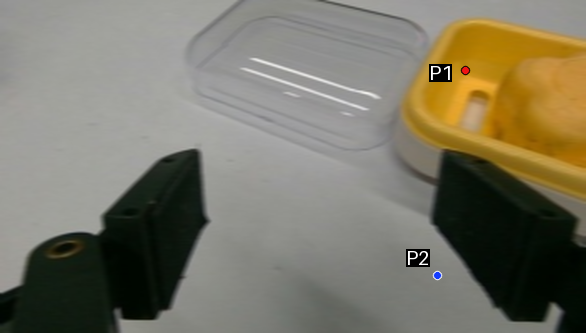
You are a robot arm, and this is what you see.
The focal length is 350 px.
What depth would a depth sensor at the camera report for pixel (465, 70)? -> 0.19 m
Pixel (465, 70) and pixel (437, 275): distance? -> 0.12 m
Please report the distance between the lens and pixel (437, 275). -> 0.14 m
